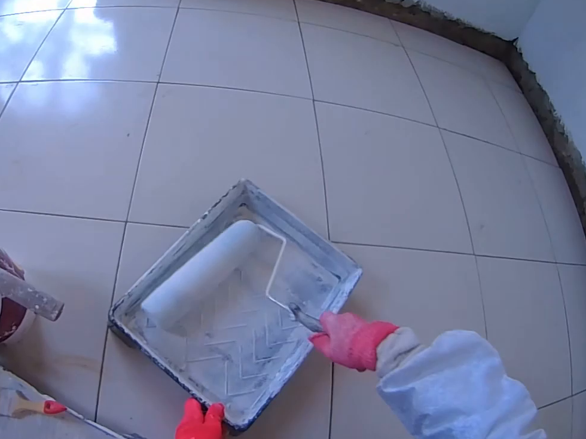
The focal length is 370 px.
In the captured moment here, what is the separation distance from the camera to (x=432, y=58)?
1.255 meters

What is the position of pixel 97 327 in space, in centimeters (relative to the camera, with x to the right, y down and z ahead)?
(-32.0, 18.6, 53.8)

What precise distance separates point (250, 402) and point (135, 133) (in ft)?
1.969

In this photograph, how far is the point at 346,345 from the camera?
17.46 inches

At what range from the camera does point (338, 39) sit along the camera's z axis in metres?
1.121

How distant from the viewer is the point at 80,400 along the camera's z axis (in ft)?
1.572

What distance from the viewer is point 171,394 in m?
0.538

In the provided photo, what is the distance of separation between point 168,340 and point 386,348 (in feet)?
1.105

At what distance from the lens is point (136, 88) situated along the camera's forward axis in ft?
2.649

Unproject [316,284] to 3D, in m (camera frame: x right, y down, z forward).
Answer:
(0.046, 0.121, 0.688)

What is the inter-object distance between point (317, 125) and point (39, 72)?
96.08 inches

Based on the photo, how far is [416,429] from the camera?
0.381m

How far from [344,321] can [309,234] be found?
231mm

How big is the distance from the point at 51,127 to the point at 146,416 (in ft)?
2.167

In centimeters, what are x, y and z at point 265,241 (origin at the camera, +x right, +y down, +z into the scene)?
(-5.1, 3.9, 67.7)

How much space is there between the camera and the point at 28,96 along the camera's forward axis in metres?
0.724

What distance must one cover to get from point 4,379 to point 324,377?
1.842 feet

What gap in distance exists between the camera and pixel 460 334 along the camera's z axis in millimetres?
378
